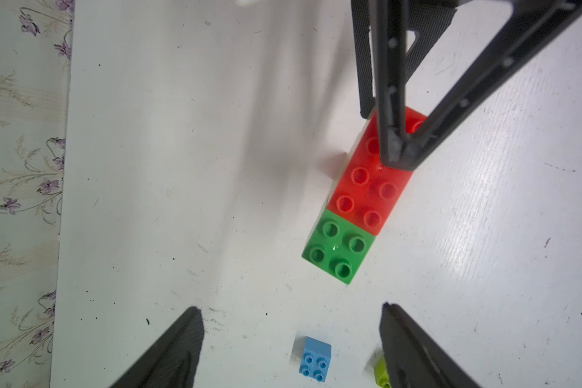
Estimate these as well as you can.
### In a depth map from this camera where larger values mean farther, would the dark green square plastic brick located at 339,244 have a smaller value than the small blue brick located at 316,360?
Yes

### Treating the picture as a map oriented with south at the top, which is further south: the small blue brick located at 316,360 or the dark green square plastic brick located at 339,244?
The dark green square plastic brick

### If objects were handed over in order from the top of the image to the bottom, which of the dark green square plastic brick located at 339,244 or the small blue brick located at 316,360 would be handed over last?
The small blue brick

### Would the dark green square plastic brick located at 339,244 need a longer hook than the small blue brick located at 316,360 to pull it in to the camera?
No

